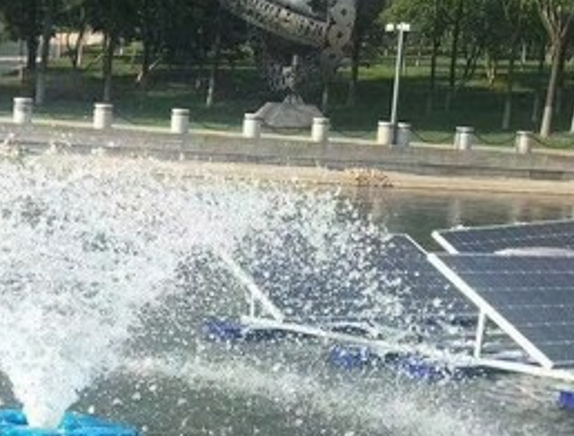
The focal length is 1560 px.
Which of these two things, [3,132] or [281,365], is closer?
[281,365]

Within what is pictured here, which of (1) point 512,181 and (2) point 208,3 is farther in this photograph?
(2) point 208,3

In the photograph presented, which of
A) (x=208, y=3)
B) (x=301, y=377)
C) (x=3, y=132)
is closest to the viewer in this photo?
(x=301, y=377)

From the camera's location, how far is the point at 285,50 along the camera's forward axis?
5700 cm

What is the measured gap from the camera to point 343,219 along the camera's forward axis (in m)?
36.1

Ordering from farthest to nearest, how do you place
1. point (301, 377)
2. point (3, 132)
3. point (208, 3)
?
point (208, 3)
point (3, 132)
point (301, 377)

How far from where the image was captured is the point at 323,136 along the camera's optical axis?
49582 millimetres

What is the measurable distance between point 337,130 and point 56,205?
3538 centimetres

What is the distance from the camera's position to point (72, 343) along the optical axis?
1695 cm

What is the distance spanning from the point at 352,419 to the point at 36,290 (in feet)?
13.3

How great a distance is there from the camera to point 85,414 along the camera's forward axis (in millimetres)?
16137

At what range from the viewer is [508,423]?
1720cm

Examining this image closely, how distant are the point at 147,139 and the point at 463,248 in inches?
1002

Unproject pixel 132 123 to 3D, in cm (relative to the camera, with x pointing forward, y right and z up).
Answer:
(5437, -537, 328)

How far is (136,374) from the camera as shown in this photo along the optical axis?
18257 mm

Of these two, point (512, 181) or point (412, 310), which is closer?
point (412, 310)

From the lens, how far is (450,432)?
16.5 metres

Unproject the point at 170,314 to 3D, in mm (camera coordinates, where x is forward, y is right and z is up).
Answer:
(22105, -1658, -1373)

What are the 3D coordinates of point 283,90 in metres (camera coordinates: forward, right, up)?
(57.52, -0.13, 4.67)

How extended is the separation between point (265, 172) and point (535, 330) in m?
27.0

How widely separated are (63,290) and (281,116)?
35996 millimetres

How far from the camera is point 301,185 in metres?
44.1

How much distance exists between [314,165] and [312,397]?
29.7 m
